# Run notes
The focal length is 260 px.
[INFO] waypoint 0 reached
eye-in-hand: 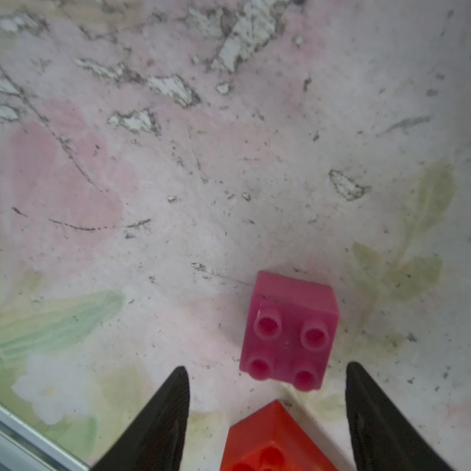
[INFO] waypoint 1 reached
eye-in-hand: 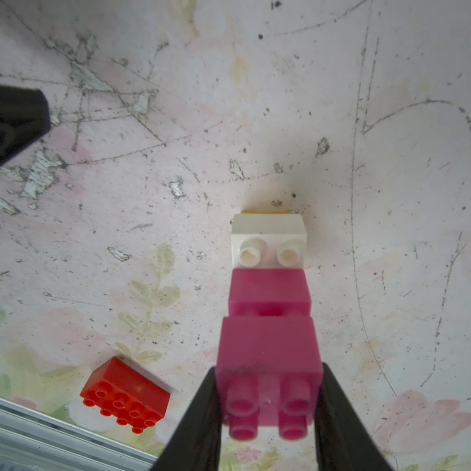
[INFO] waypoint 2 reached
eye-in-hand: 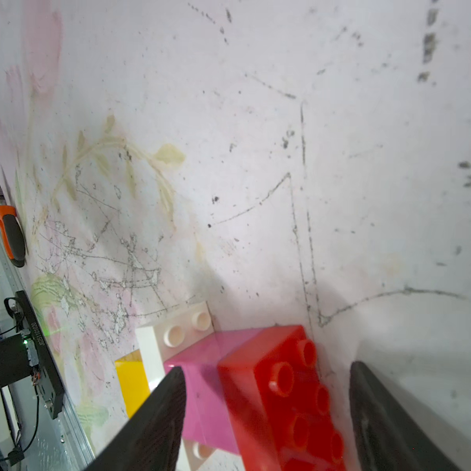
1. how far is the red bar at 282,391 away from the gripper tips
approx. 13 millimetres
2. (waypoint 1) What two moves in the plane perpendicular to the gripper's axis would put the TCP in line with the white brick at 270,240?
right: 2 millimetres, then up: 35 millimetres
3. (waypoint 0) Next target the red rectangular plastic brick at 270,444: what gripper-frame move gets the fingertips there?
right: 2 millimetres, then down: 35 millimetres, then back: 2 millimetres
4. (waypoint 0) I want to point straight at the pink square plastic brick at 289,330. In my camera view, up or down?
up
